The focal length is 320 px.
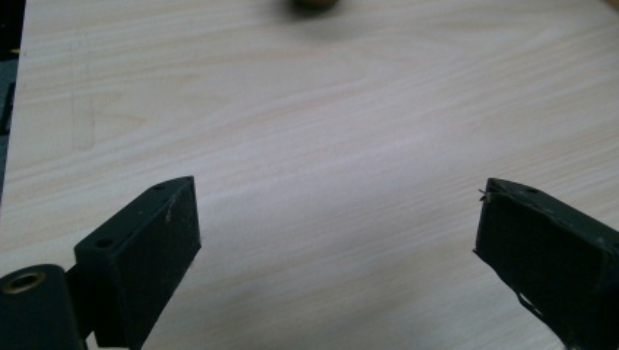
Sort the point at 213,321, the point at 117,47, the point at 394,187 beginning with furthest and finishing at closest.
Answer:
the point at 117,47
the point at 394,187
the point at 213,321

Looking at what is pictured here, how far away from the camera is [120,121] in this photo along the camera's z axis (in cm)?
15.2

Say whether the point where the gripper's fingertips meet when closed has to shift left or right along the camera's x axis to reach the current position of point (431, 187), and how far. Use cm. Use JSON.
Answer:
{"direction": "right", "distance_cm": 4.4}

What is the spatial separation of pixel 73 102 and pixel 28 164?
0.04 meters

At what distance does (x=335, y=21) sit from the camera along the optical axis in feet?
0.63

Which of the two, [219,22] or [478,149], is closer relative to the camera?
[478,149]

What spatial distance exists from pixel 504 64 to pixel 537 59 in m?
0.02

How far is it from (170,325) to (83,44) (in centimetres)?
16.4

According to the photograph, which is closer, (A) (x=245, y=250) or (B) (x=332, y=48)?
(A) (x=245, y=250)

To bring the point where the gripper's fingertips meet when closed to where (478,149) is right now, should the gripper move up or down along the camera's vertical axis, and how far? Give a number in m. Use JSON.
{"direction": "up", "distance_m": 0.020}

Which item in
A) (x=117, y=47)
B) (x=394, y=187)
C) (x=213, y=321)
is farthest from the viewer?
(x=117, y=47)

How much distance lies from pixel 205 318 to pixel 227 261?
21mm

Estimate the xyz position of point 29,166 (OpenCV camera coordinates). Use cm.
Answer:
(-12.4, -0.4, 13.9)

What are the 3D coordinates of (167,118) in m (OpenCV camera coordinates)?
(-0.069, -0.028, 0.154)

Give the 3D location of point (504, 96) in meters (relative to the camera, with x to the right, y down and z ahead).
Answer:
(0.103, -0.041, 0.166)

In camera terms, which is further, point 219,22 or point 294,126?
point 219,22

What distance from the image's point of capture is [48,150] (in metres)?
0.14

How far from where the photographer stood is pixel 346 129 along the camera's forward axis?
15.3 centimetres

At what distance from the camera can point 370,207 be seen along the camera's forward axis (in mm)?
134

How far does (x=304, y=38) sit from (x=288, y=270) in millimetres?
132

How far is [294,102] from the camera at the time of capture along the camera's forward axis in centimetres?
16.0

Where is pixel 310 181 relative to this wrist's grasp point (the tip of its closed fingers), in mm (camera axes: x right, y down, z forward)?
(-9, -5, 25)

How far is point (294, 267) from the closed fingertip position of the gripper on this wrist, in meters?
0.03

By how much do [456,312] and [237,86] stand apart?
0.14m

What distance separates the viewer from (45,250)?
0.12 meters

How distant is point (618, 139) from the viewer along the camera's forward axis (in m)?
0.15

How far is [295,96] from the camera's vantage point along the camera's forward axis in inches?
6.39
